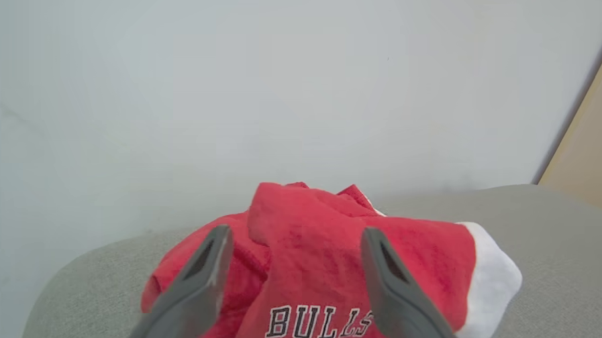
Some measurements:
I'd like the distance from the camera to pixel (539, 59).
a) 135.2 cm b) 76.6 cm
b
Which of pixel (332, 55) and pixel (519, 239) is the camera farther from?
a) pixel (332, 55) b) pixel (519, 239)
a
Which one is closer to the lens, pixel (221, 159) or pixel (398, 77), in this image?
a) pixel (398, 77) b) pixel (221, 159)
b
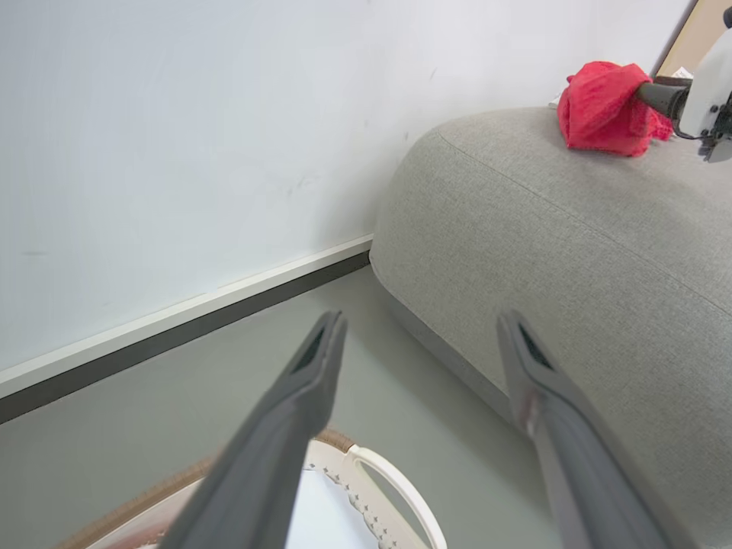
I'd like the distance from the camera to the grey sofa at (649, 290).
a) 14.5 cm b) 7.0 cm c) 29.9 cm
c
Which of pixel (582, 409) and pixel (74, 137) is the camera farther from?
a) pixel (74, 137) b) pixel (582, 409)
a
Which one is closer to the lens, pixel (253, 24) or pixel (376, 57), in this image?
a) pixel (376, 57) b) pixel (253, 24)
b
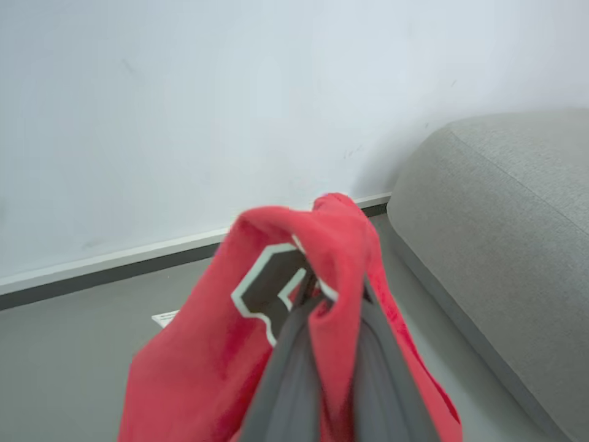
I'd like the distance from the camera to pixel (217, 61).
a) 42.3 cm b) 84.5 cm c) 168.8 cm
a
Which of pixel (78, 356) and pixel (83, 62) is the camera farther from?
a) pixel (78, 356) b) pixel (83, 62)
a
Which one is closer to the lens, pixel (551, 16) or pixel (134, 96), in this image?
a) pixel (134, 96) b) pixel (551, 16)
a
